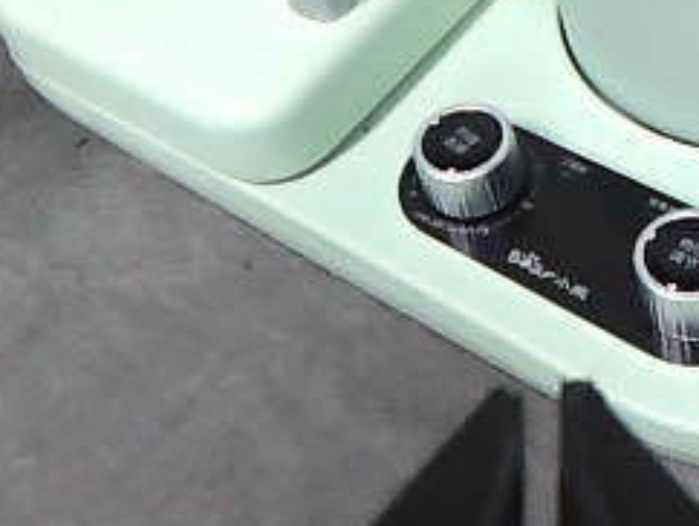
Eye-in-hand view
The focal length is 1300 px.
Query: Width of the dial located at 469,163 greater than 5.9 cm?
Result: no
